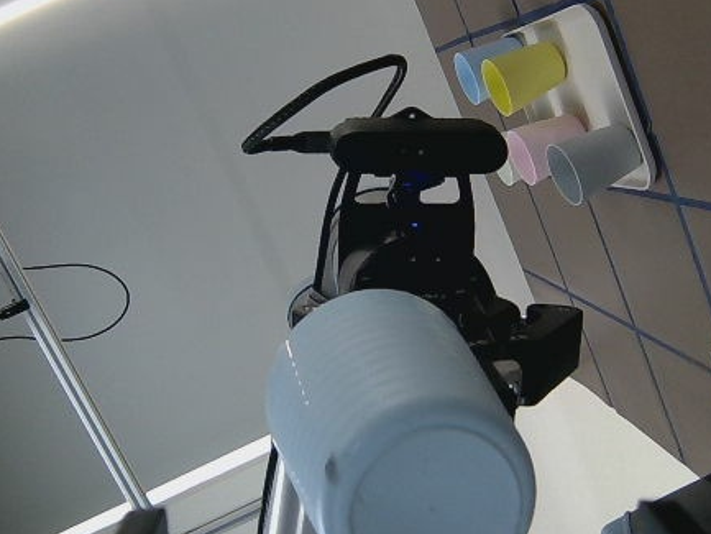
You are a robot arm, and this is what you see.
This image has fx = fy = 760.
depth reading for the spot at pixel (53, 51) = 7.3 feet
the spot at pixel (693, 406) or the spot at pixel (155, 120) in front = the spot at pixel (693, 406)
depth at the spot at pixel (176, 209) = 7.8 feet
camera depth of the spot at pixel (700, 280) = 2.8 feet
